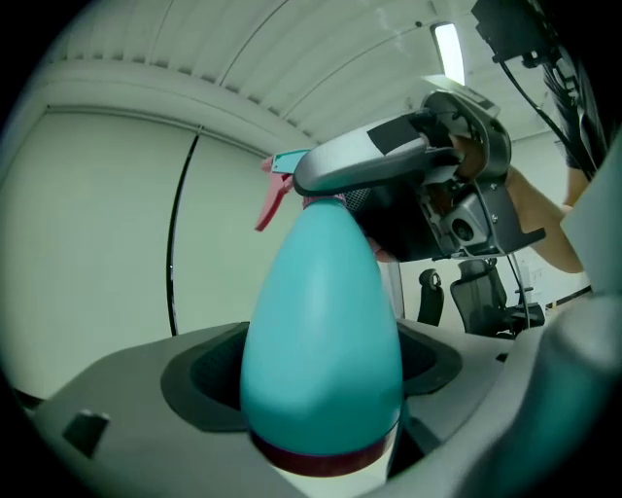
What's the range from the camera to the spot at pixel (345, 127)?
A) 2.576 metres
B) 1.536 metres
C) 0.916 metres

B

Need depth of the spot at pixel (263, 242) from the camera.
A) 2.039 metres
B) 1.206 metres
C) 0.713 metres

B

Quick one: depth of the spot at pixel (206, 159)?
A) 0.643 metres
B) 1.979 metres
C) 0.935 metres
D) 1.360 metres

C

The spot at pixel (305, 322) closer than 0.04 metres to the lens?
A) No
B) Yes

A

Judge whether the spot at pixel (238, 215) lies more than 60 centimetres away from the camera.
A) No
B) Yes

B

